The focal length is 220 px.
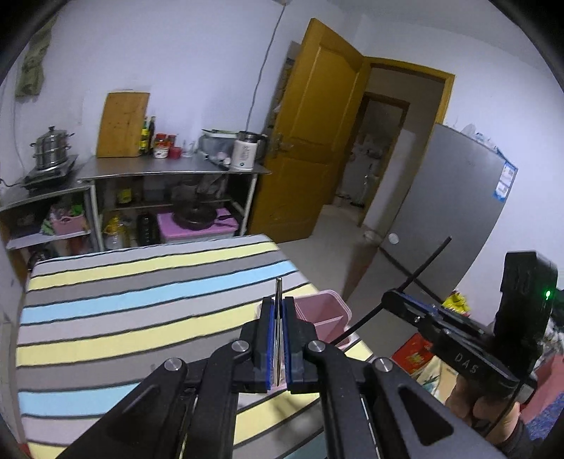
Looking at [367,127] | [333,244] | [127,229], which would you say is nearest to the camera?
[127,229]

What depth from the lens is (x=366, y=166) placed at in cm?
369.0

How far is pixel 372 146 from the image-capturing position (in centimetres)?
343.5

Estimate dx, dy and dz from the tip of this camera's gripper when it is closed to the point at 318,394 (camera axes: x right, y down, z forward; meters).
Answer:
(0.071, 0.237, 0.196)

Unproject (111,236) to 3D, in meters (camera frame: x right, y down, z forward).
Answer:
(-1.079, -0.069, 1.079)

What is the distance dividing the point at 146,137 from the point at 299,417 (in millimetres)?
1580

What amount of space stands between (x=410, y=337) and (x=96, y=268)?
148.3cm

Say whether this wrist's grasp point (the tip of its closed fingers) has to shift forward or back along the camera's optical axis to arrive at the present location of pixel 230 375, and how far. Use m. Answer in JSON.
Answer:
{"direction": "back", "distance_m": 0.068}

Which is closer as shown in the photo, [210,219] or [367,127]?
[210,219]

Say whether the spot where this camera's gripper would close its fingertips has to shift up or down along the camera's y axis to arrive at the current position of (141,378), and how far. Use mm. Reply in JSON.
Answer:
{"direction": "down", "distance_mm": 185}

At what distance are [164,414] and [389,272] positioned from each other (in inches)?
49.13

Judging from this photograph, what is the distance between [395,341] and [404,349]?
109 millimetres

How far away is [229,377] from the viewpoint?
0.062m

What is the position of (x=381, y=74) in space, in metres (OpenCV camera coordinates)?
(1.510, -2.561, 2.183)

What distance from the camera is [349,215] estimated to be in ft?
11.238

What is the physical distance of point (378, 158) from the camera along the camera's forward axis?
358.0 cm

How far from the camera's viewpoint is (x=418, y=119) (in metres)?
2.015

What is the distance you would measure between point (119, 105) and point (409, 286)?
80.16 inches

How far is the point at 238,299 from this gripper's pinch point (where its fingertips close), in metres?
0.370

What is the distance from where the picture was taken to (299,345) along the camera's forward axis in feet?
0.270

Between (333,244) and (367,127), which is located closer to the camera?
(333,244)

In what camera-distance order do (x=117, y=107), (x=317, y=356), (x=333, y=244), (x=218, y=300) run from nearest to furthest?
1. (x=317, y=356)
2. (x=218, y=300)
3. (x=117, y=107)
4. (x=333, y=244)

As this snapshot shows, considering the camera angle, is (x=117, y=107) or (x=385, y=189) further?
(x=385, y=189)

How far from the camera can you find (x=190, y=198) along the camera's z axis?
1454 millimetres

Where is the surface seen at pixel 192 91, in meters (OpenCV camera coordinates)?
(-0.605, -1.074, 1.127)

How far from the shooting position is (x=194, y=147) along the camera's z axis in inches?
55.14

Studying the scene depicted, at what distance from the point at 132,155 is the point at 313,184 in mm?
1502
